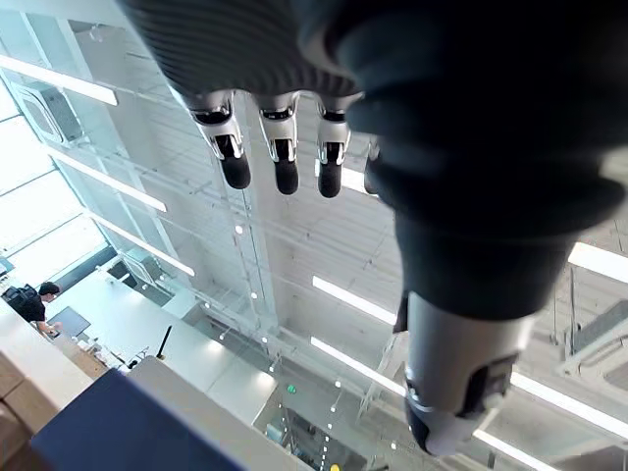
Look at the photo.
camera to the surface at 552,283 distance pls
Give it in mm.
roughly 61 millimeters

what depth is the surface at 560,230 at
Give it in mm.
roughly 35 millimeters

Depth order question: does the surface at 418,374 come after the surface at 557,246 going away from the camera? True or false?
true

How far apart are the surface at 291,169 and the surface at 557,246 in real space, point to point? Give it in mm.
roughly 156 millimeters

